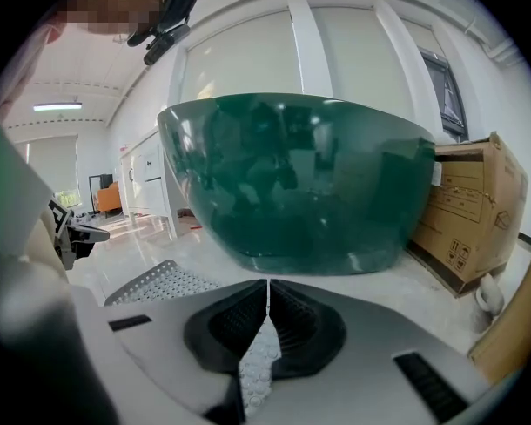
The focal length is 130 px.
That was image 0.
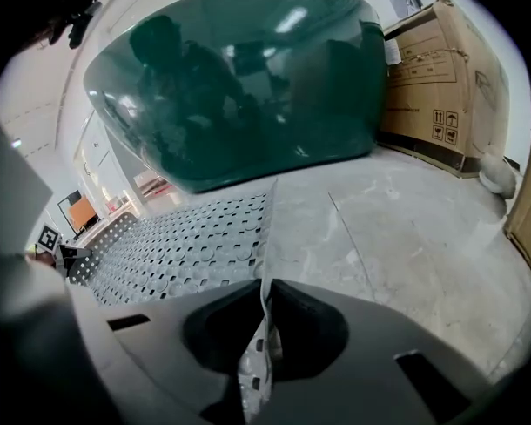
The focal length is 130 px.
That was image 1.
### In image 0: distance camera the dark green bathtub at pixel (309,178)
about 0.311 m

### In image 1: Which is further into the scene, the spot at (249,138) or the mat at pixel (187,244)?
the spot at (249,138)

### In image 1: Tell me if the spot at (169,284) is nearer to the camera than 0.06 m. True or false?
false

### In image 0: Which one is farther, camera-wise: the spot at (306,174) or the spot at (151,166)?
the spot at (151,166)

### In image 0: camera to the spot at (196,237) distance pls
about 0.840 m

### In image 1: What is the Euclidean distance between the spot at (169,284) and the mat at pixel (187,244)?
about 0.075 m

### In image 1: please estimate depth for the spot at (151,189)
about 1.173 m

